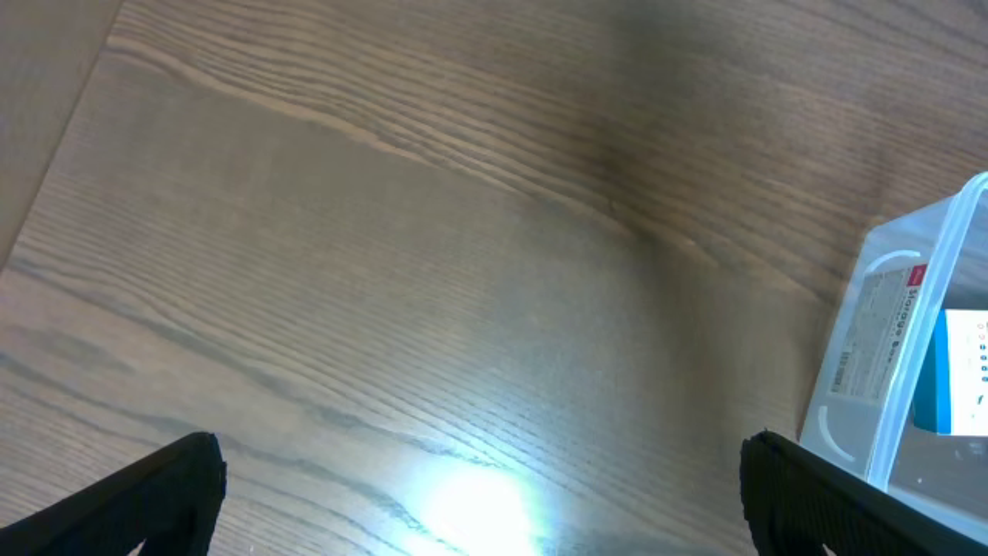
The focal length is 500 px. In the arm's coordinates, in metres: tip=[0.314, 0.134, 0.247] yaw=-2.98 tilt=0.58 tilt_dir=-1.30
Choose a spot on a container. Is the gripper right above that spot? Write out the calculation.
Container: pixel (920, 269)
Going straight down, the gripper lands at: (522, 371)
Error right in the picture ≈ 0.228 m
Error up in the picture ≈ 0.063 m
Picture right, in the arm's axes = (cos(yaw), sin(yaw)) = (cos(-2.98), sin(-2.98)) = (-0.987, -0.161)
Picture up, in the arm's axes = (-sin(yaw), cos(yaw)) = (0.161, -0.987)
Move = error right · picture right + error up · picture up = 0.228 · (-0.987, -0.161) + 0.063 · (0.161, -0.987) = (-0.215, -0.099) m
Goal = tip + move = (0.314, 0.134) + (-0.215, -0.099) = (0.099, 0.035) m
Length of the move = √((-0.215)² + (-0.099)²) = 0.237 m
Lined up (within 0.02 m)? 0.237 ≥ 0.02, so no
